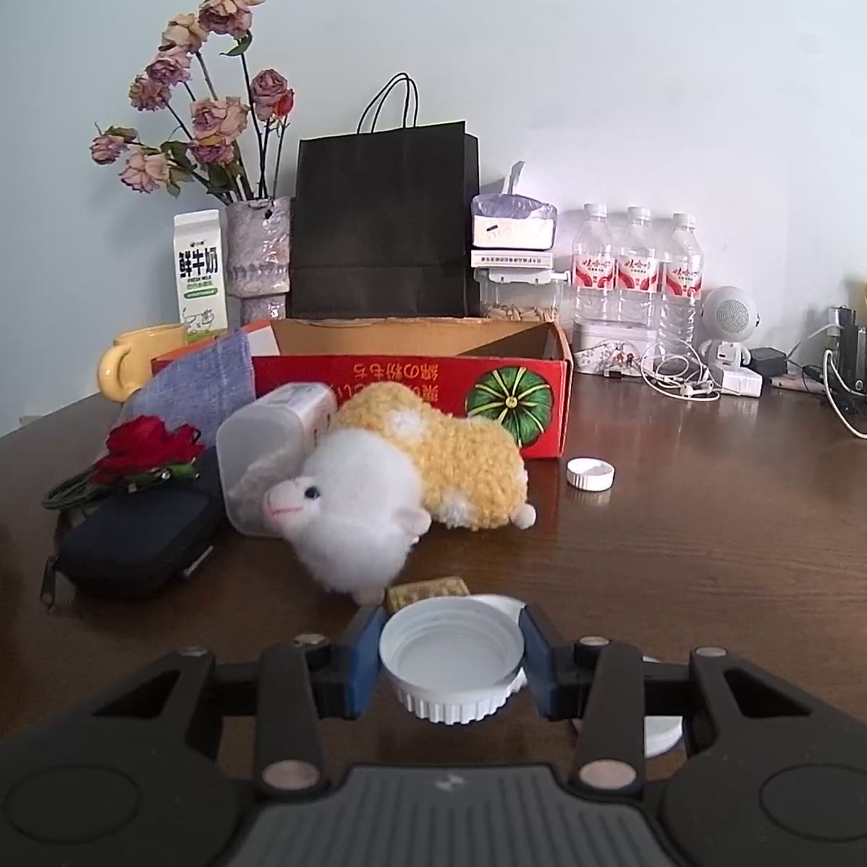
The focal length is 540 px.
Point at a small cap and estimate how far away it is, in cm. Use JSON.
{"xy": [590, 473], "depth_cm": 34.6}
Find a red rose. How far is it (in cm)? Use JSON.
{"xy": [151, 443], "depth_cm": 24.6}
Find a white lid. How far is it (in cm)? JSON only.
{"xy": [451, 656], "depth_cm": 13.1}
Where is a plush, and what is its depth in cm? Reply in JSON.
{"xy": [394, 475], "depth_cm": 22.8}
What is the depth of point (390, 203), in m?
0.643
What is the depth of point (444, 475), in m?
0.257
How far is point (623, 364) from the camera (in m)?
0.635
